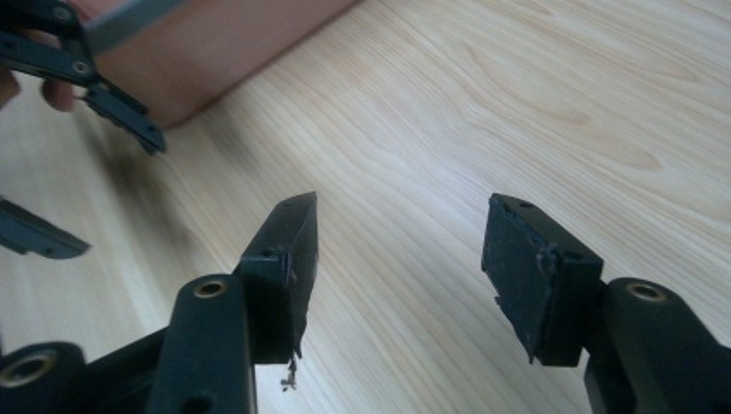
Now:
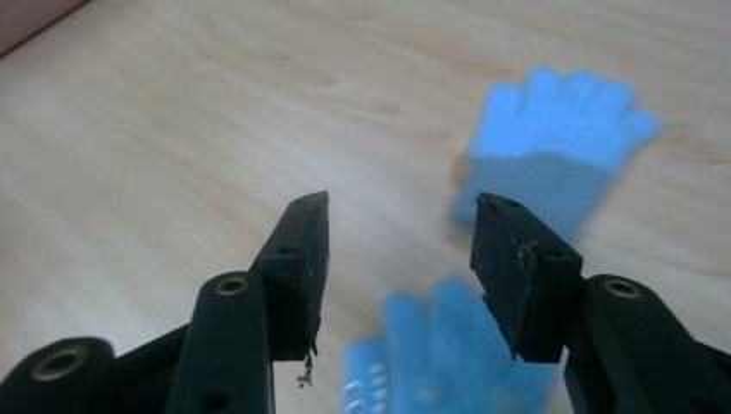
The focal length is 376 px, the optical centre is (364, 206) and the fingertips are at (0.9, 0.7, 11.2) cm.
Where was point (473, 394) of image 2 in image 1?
out of view
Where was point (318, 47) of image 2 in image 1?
[624, 111]
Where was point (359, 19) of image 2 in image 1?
[682, 79]
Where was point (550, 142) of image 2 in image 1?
out of view
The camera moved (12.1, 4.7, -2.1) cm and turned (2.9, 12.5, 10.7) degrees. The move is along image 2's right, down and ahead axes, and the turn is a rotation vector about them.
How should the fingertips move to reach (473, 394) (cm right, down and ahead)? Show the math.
Same point in image 1: out of view, so can't triangulate
Estimated depth ≈ 14.8 cm
Right of the camera = (x - centre x) · depth / focal length = (473 - 364) · 14.8 / 376 = 4.3 cm
Down from the camera = (y - centre y) · depth / focal length = (394 - 206) · 14.8 / 376 = 7.4 cm
Offset = (right, down, depth) - fingertips = (4.3, 7.4, 14.8) - (0.9, 0.7, 11.2) = (3.4, 6.7, 3.6) cm
Between the fingers? no
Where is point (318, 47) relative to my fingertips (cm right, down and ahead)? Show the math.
Same point in image 1: (624, 111)
Lens distortion: small
With the camera's turn undone = (624, 111) rotated by (-2.9, -12.5, -10.7) degrees = (498, 106)
Shift in x = 498 - 318 = 180 px
Pixels from centre = 498 - 364 = 134 px
Depth = (focal length · move right - pixels from centre · move ahead) / shift = (376 · 12.1 - 134 · (-2.1)) / 180 = (4549.6 - (-281.4)) / 180 = 4831 / 180 = 26.8 cm
Right of the camera = (x - centre x) · depth / focal length = (318 - 364) · 26.8 / 376 = -3.3 cm
Down from the camera = (y - centre y) · depth / focal length = (47 - 206) · 26.8 / 376 = -11.3 cm
Offset = (right, down, depth) - fingertips = (-3.3, -11.3, 26.8) - (0.9, 0.7, 11.2) = (-4.2, -12.0, 15.6) cm
Between the fingers? no
